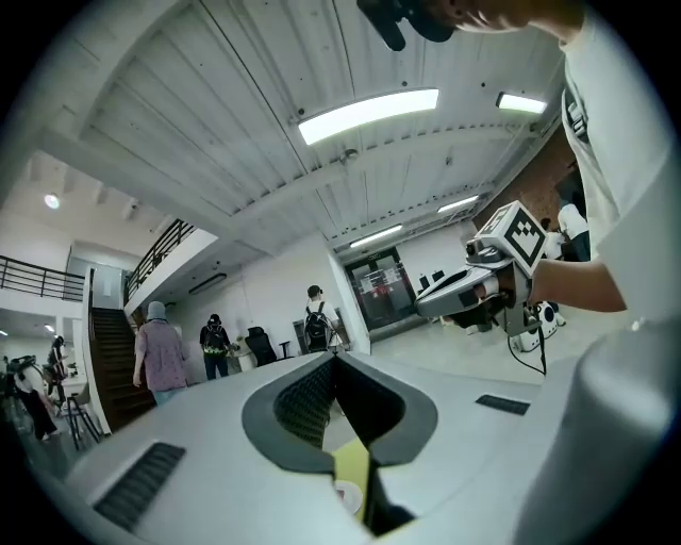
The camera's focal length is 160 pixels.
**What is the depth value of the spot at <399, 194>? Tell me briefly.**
Looks like 2.82 m.

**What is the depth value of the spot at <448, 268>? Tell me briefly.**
Looks like 4.26 m.

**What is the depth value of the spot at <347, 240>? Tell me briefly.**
Looks like 3.71 m.

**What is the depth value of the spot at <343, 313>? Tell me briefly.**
Looks like 2.63 m.

